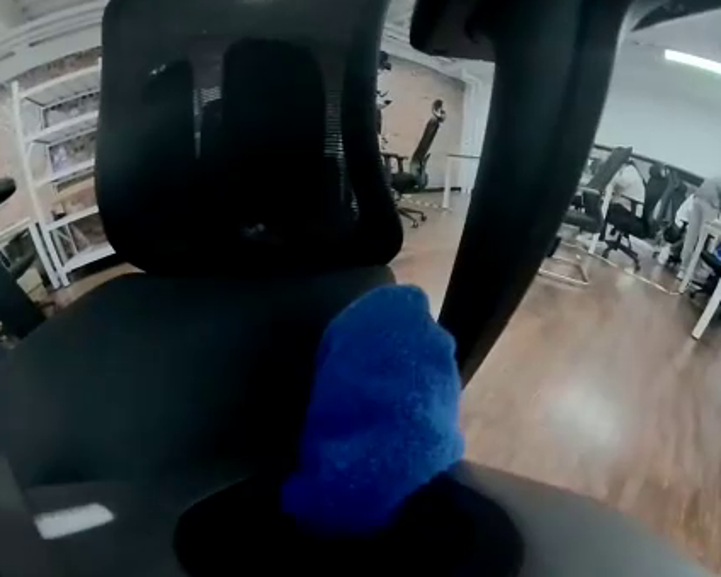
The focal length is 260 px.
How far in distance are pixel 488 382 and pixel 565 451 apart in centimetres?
34.7

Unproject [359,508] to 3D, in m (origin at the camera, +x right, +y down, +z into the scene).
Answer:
(0.000, 0.066, 0.061)

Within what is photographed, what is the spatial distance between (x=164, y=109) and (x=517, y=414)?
1093mm

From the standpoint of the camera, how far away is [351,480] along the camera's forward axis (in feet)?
0.212

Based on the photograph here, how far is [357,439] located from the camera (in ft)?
0.236

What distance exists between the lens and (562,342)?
3.356 feet

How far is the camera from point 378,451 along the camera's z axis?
0.225 ft

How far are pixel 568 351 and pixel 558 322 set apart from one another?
0.816ft

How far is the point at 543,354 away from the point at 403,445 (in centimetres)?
119.9

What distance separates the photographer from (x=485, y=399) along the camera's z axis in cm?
77.1

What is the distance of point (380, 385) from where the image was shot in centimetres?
7.9

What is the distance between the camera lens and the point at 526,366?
0.895m

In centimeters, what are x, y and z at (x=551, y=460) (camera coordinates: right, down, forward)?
(56.3, 48.0, 54.9)

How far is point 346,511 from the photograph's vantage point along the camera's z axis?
61 millimetres
